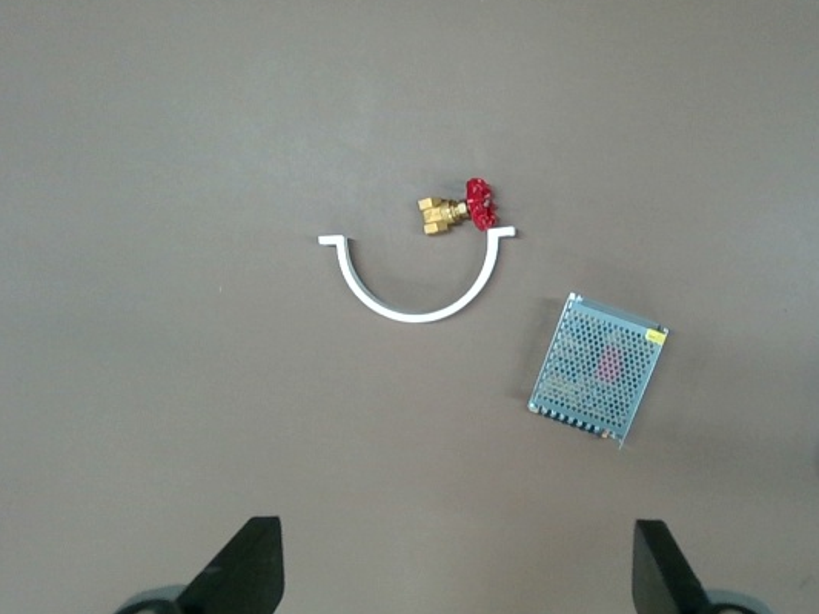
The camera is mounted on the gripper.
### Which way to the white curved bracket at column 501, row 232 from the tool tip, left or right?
right

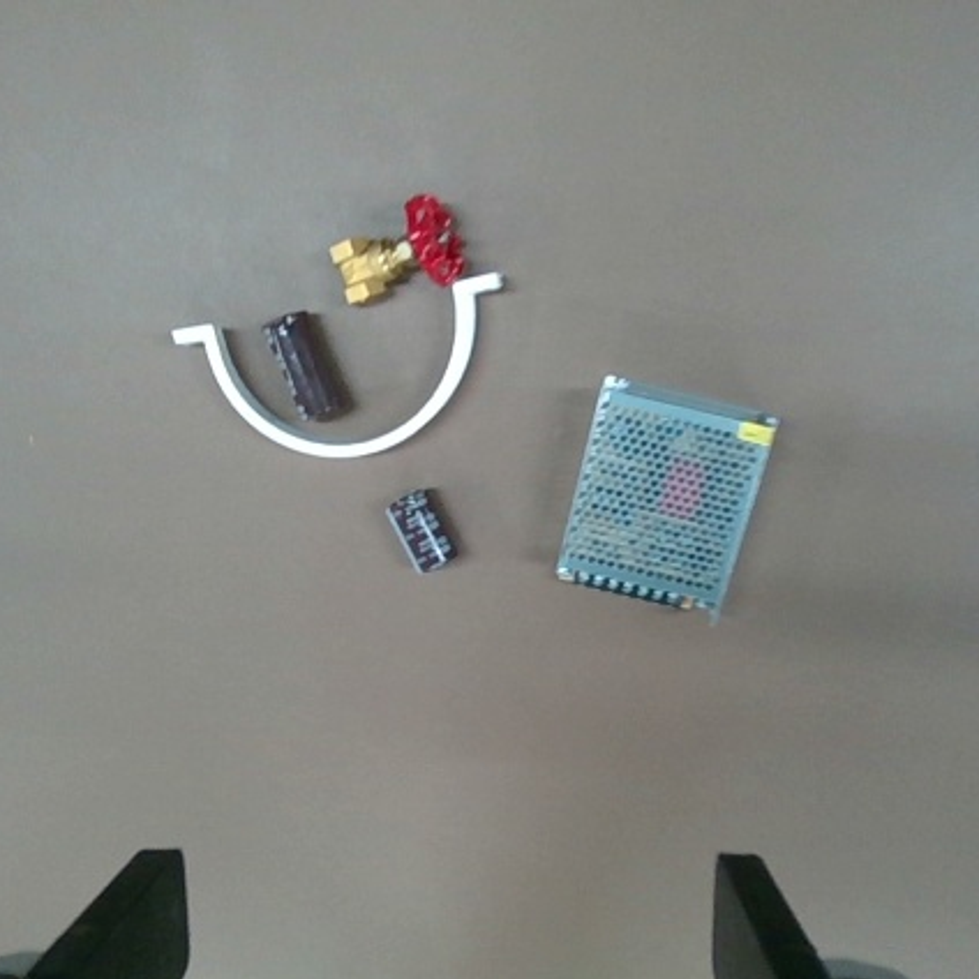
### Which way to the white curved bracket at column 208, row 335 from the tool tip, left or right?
left

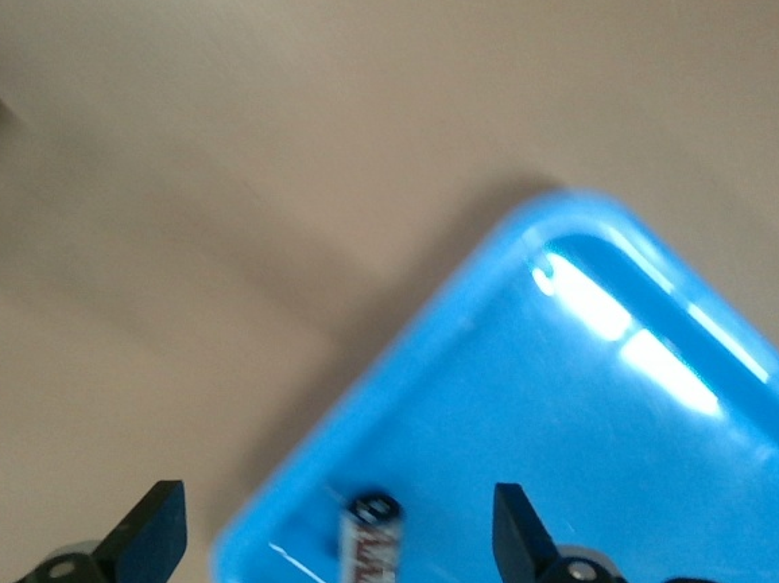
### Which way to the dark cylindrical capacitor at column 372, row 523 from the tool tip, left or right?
right

